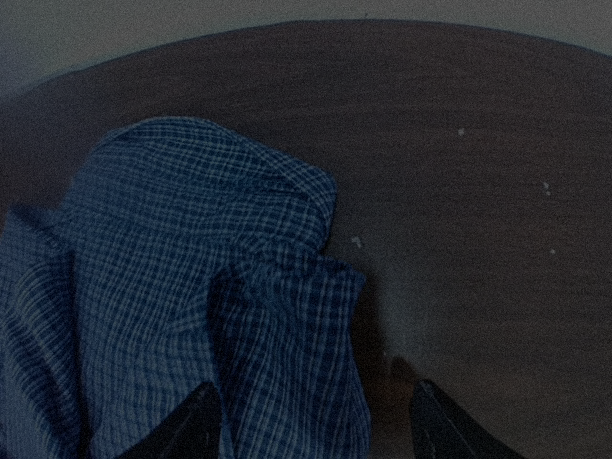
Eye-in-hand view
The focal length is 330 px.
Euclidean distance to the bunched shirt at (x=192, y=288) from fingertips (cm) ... 8.3
